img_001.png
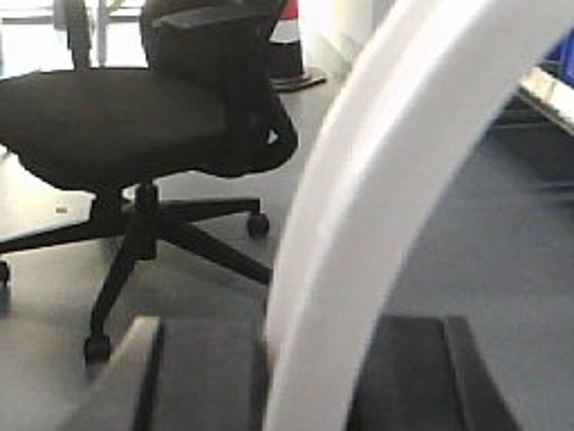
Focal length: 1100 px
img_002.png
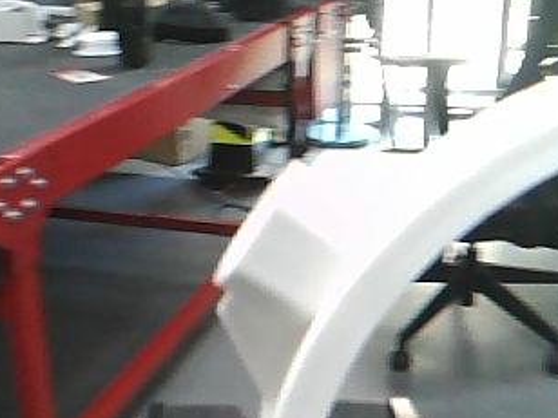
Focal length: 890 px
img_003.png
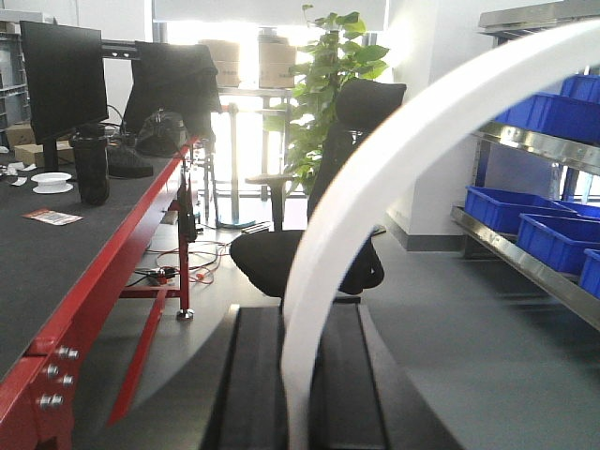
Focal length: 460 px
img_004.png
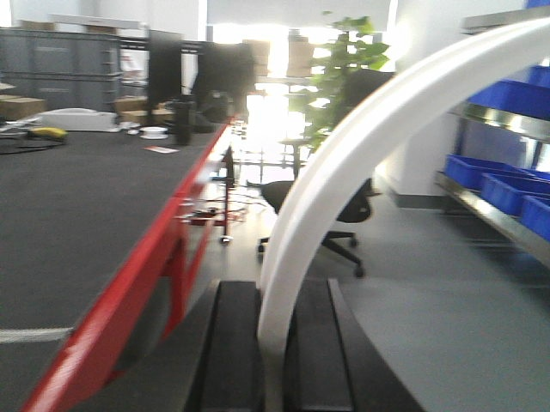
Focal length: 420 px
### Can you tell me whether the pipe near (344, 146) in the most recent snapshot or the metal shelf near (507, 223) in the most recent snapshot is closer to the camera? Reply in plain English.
Between the pipe near (344, 146) in the most recent snapshot and the metal shelf near (507, 223) in the most recent snapshot, the one closer to the camera is the pipe.

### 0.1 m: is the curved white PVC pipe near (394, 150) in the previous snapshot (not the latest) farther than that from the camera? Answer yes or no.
no

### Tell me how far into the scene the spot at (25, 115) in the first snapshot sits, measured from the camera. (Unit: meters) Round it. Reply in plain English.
The distance between the lens and the spot at (25, 115) in the first snapshot is 2.2 m.

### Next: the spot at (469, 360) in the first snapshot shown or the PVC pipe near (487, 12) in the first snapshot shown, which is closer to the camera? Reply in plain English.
For the spot at (469, 360) in the first snapshot shown versus the PVC pipe near (487, 12) in the first snapshot shown, closer to the camera is the PVC pipe near (487, 12) in the first snapshot shown.

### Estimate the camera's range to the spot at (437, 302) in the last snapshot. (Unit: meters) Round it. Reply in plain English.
From the lens, the spot at (437, 302) in the last snapshot is about 2.1 m away.

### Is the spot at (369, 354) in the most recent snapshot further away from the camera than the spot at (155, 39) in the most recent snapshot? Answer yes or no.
no

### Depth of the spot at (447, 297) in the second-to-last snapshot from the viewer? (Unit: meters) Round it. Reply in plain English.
The estimated depth of the spot at (447, 297) in the second-to-last snapshot from the camera is 2.4 m.

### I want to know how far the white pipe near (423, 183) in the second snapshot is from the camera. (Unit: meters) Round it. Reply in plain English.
Relative to the camera, the white pipe near (423, 183) in the second snapshot sits at a depth of 0.1 m.

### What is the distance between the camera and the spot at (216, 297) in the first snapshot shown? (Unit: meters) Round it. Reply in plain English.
Measured from the camera, the spot at (216, 297) in the first snapshot shown is 2.4 m away.

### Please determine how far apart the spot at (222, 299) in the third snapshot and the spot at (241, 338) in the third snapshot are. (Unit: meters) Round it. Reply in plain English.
The 3D distance between the spot at (222, 299) in the third snapshot and the spot at (241, 338) in the third snapshot comes to 2.3 m.

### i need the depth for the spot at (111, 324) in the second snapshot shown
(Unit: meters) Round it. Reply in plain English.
The distance between the lens and the spot at (111, 324) in the second snapshot shown is 2.4 m.

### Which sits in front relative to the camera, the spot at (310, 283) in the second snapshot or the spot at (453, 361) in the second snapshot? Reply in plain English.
Weighing the spot at (310, 283) in the second snapshot against the spot at (453, 361) in the second snapshot for camera distance, the nearer is the spot at (310, 283) in the second snapshot.

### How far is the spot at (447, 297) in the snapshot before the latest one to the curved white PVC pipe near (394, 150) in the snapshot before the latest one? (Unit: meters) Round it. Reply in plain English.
The curved white PVC pipe near (394, 150) in the snapshot before the latest one lies at a distance from the spot at (447, 297) in the snapshot before the latest one of about 2.5 m.

